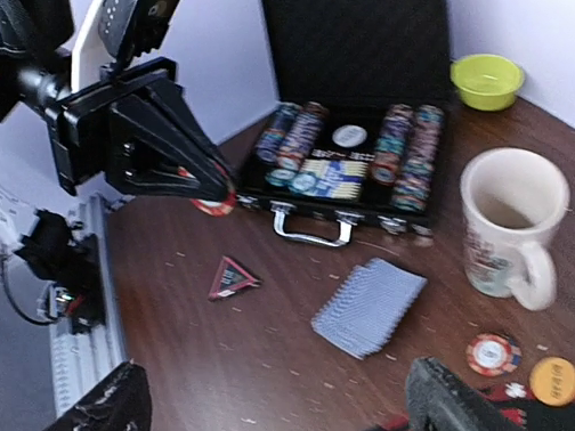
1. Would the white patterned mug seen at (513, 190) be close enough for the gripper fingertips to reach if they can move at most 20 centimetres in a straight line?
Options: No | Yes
No
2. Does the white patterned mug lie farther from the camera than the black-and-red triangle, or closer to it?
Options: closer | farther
closer
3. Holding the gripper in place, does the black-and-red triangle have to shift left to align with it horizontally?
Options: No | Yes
No
